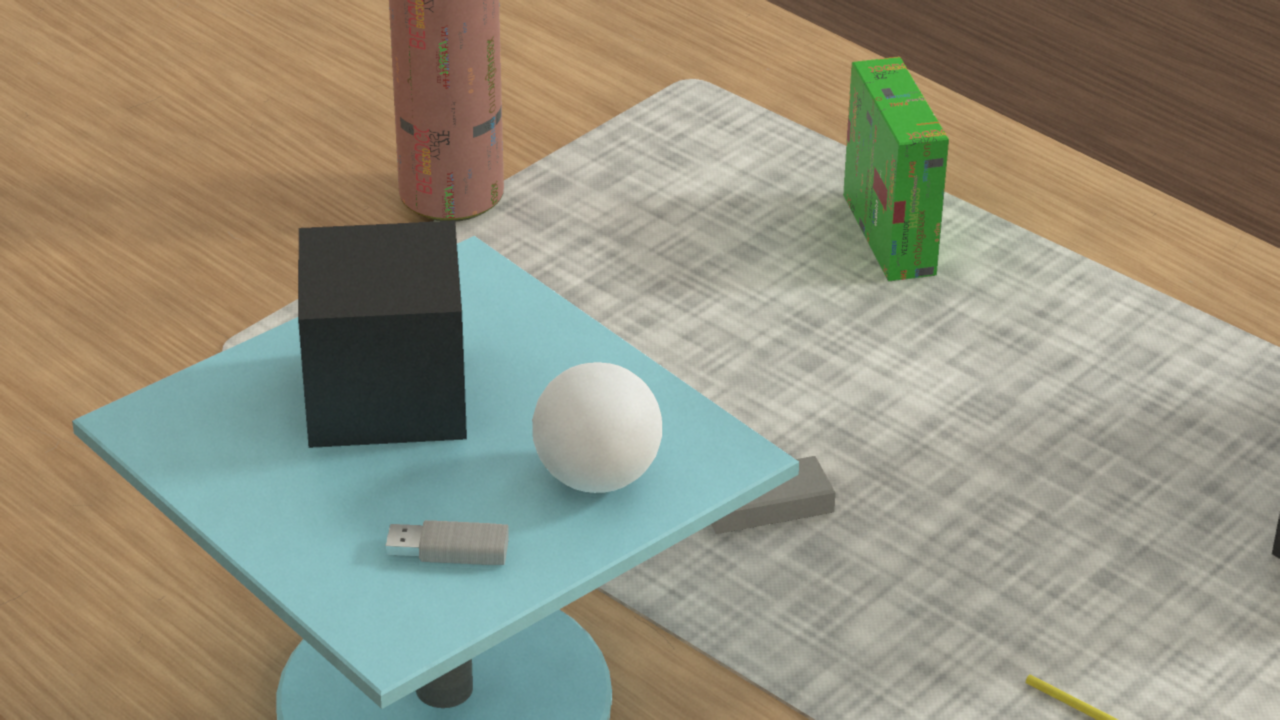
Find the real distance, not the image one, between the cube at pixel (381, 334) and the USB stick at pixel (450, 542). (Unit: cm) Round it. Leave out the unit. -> 8
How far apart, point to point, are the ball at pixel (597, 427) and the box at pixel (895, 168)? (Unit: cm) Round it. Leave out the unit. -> 38
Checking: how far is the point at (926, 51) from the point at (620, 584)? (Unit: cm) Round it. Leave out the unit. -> 186
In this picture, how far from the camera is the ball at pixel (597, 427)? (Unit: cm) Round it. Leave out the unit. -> 96
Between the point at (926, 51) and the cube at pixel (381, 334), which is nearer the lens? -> cube at pixel (381, 334)
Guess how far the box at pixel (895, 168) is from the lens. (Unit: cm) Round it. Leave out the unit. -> 129
